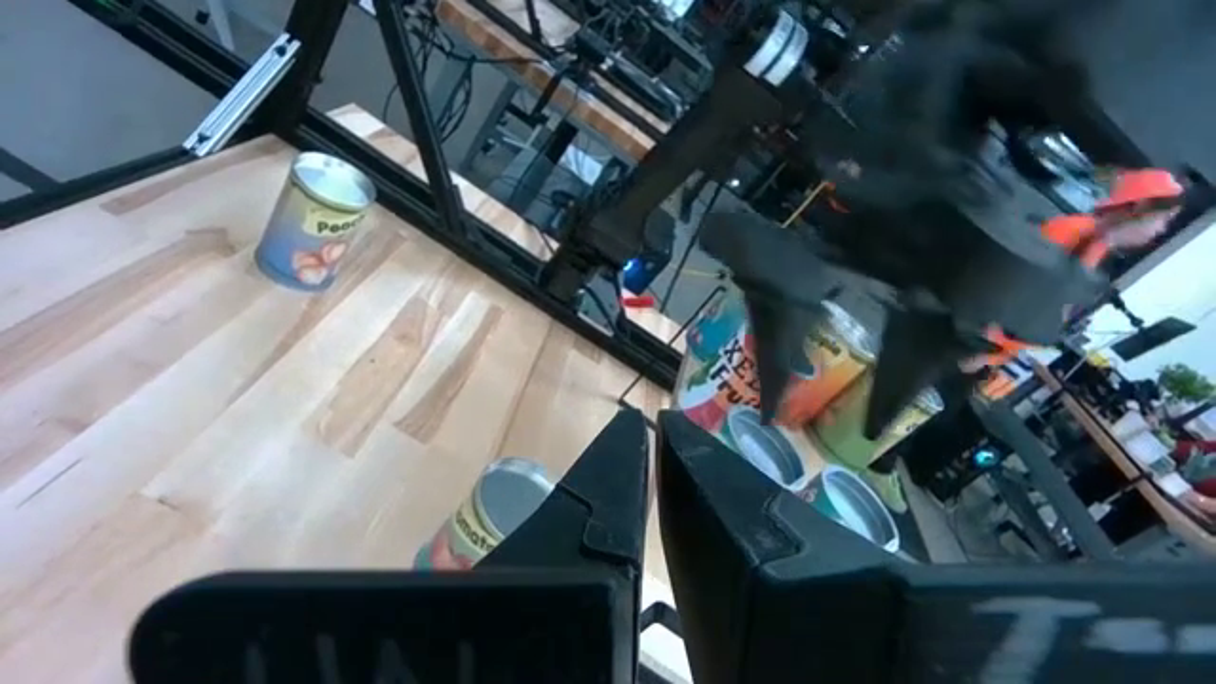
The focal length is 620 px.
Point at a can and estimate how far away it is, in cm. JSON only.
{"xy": [327, 196], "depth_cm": 48.5}
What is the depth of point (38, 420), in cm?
34.3
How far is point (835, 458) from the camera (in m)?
0.549
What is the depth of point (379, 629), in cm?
3.5
